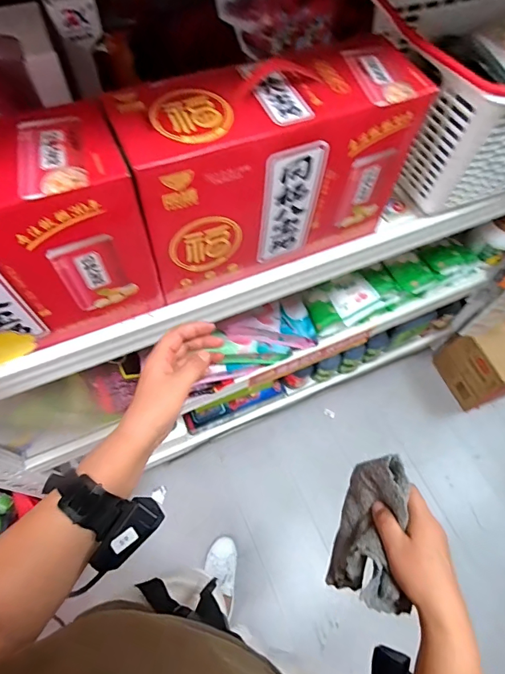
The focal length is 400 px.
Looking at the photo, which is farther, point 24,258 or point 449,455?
point 449,455

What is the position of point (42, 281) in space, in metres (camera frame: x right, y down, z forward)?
(-0.235, -0.062, 0.450)

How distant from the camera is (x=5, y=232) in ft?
1.223

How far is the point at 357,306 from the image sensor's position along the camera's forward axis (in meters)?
0.934

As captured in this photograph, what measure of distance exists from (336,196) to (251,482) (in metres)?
1.013

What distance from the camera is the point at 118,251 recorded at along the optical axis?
0.456m

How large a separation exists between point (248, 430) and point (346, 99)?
1082 millimetres

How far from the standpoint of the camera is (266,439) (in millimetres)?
1340

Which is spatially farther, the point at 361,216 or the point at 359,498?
the point at 361,216

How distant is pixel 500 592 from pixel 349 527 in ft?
3.542

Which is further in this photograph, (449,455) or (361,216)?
(449,455)

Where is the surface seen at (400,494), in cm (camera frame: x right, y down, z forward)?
(15.2, 16.2, 41.4)

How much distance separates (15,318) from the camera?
47.4 cm

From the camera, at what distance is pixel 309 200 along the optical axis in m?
0.517

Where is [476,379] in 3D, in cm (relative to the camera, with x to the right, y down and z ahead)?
(73.2, 13.9, 131.6)

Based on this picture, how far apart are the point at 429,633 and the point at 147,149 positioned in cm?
51.2

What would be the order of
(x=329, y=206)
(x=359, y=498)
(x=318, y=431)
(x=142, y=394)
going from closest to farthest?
(x=142, y=394) → (x=359, y=498) → (x=329, y=206) → (x=318, y=431)

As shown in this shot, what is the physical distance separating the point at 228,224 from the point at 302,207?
10.4 centimetres

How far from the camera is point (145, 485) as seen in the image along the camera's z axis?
1.245 m

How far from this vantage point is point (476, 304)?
4.159 feet

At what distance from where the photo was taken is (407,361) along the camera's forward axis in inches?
57.15

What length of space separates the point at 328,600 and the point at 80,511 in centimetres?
106.3

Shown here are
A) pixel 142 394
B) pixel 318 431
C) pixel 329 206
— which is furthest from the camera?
pixel 318 431
